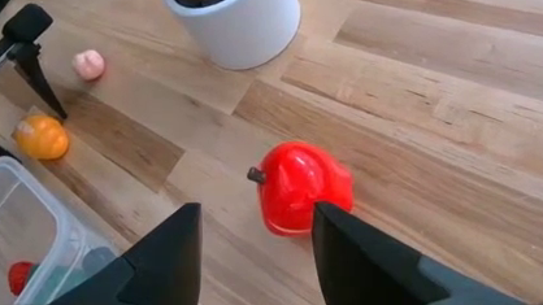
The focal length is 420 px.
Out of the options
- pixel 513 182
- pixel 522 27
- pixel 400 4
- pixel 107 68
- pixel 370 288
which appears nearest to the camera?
pixel 370 288

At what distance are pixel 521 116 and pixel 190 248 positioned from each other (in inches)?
10.13

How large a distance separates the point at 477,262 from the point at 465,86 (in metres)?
0.115

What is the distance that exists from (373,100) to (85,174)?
0.875ft

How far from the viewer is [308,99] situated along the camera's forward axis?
332 millimetres

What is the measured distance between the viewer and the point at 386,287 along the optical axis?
70mm

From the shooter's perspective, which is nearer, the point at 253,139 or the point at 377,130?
the point at 377,130

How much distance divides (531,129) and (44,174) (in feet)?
1.345

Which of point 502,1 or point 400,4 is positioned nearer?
point 502,1

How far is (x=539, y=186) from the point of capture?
0.255m

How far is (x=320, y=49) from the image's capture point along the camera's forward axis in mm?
348

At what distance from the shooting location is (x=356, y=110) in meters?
0.314

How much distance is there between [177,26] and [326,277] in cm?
38.1

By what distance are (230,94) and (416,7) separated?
0.523 feet

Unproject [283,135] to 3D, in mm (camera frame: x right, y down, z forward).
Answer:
(8, -13, 326)

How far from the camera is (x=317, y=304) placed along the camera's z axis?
10.52 inches

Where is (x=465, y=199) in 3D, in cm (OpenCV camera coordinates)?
(11.4, 2.8, 26.5)

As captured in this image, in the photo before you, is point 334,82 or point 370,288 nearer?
point 370,288

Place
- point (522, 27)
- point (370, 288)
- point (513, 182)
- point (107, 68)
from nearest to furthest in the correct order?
point (370, 288) → point (513, 182) → point (522, 27) → point (107, 68)

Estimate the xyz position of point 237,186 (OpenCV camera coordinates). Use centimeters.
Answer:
(-2.7, 2.6, 32.2)

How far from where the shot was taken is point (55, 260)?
0.251 meters

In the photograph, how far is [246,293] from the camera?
0.934 ft

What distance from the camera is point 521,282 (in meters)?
0.239
